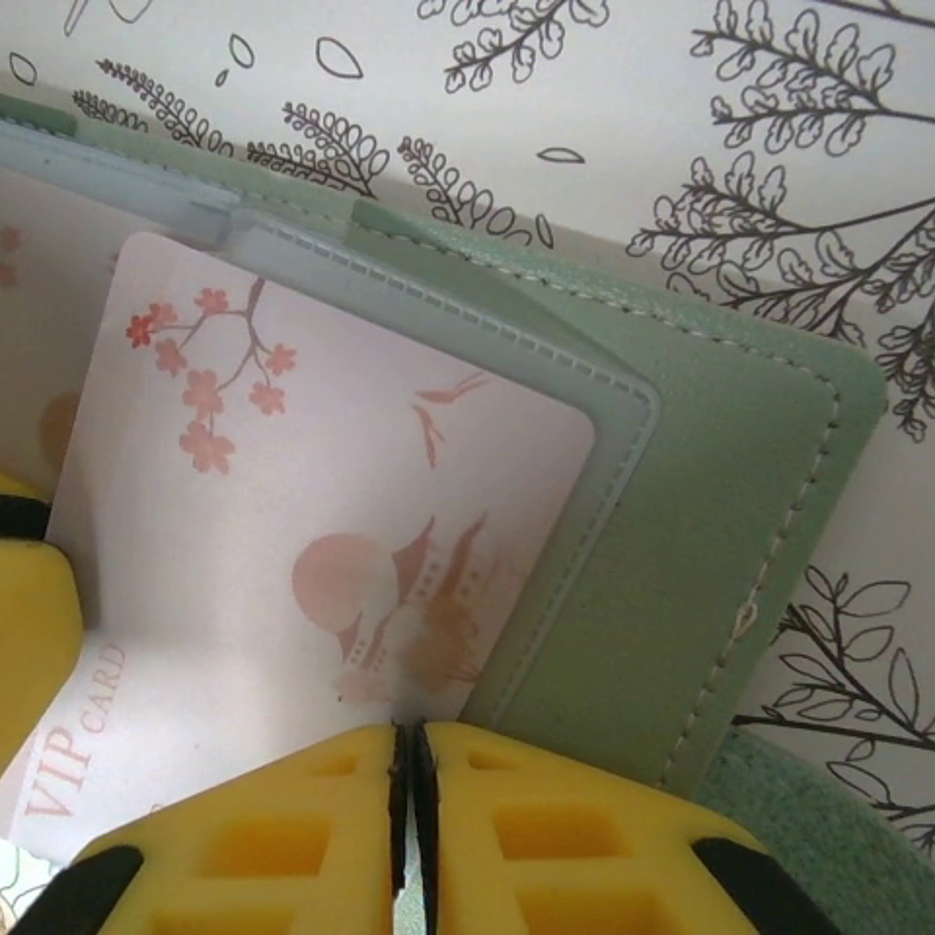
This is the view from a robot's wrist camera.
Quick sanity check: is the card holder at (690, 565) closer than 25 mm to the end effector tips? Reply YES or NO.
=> NO
